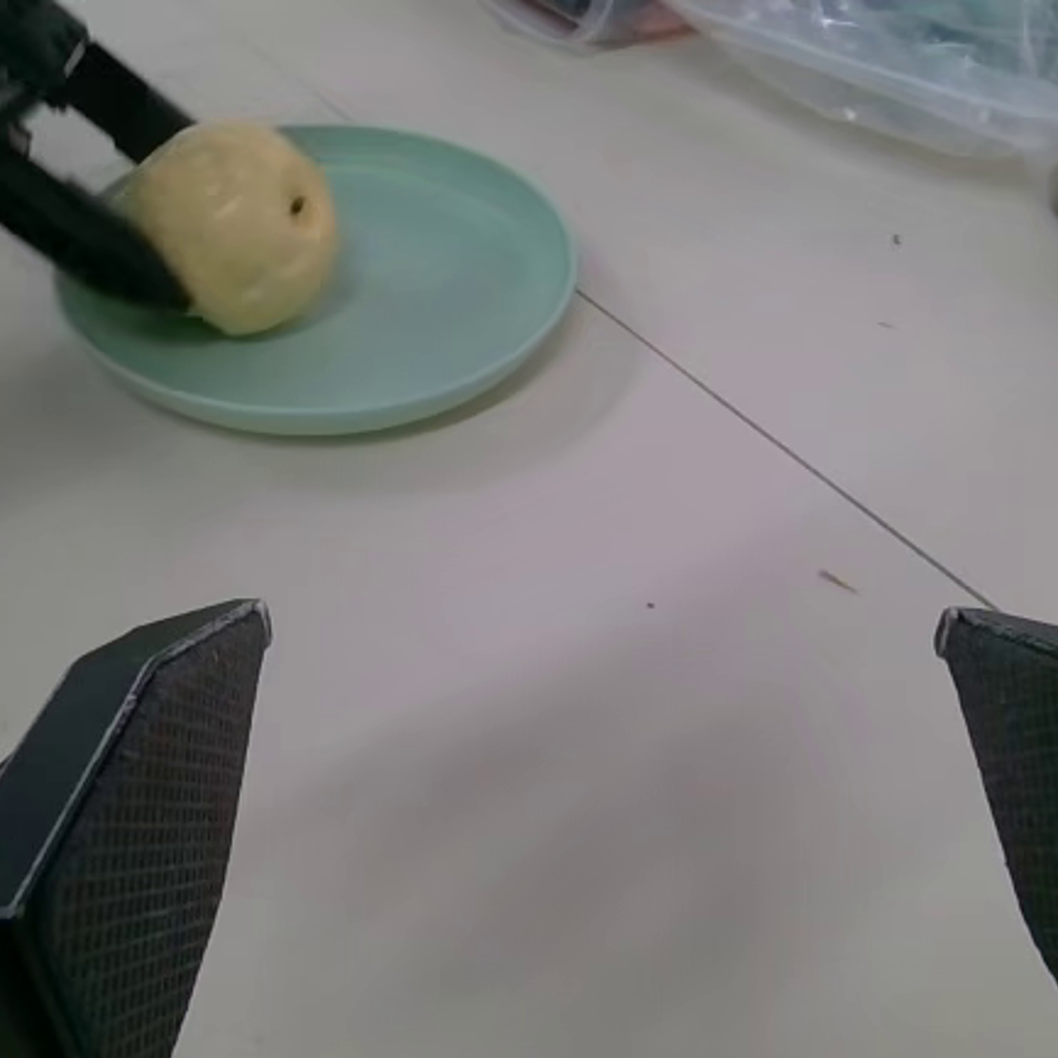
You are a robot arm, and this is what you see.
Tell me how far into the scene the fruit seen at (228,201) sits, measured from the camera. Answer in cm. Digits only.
31.0

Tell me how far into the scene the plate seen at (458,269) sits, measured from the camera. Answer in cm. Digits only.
39.2

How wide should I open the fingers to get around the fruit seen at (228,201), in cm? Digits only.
6.1

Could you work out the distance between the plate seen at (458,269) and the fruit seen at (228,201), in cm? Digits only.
11.0

